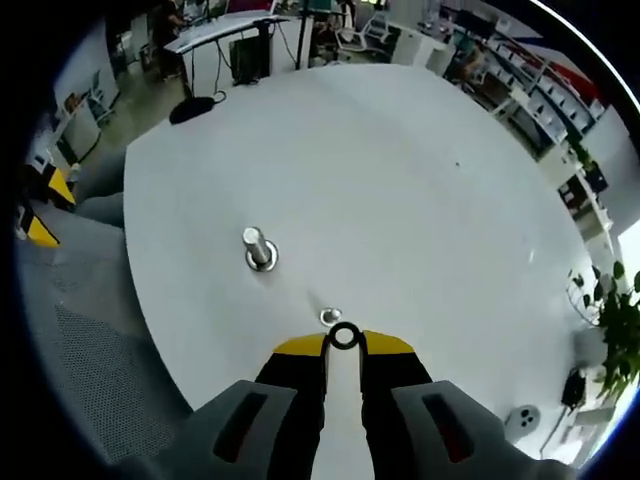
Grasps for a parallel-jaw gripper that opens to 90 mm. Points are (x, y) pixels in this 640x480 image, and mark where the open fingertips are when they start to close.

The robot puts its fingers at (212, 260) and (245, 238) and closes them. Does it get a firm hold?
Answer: No

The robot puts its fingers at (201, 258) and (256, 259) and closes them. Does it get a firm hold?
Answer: No

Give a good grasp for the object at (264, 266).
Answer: [[239, 258], [276, 238]]

